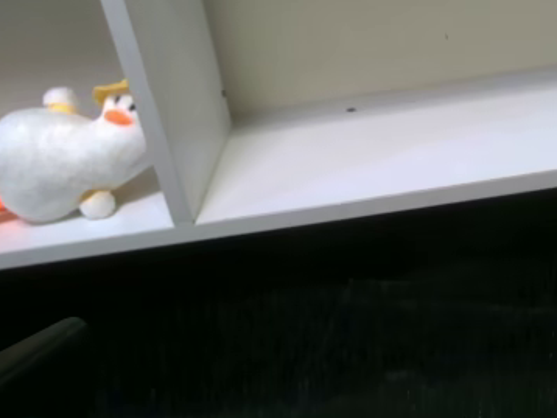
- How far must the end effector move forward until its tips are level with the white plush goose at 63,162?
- About 222 mm.
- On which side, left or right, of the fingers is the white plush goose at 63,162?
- Left.
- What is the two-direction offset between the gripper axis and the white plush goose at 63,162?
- Left 186 mm, down 77 mm.
